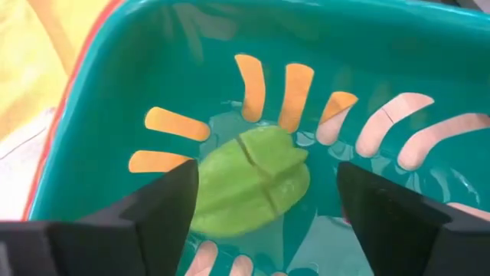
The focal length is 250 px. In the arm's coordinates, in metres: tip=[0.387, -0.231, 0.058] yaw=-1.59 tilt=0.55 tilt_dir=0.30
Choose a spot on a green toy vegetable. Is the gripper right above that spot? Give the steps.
Green toy vegetable: pixel (253, 181)
Going straight down, the gripper lands at: (274, 179)
Gap right in the picture ≈ -0.013 m
Gap up in the picture ≈ 0.000 m
Picture right, in the arm's axes = (cos(yaw), sin(yaw)) = (cos(-1.59), sin(-1.59)) = (-0.019, -1.000)
Picture up, in the arm's axes = (-sin(yaw), cos(yaw)) = (1.000, -0.019)
Move = gap right × picture right + gap up × picture up = -0.013 × (-0.019, -1.000) + 0.000 × (1.000, -0.019) = (0.000, 0.013) m
New position = tip + move = (0.387, -0.231) + (0.000, 0.013) = (0.387, -0.218) m
Distance to move = √(0.000² + 0.013²) = 0.013 m
Lined up (within 0.02 m)? 0.013 < 0.02, so yes
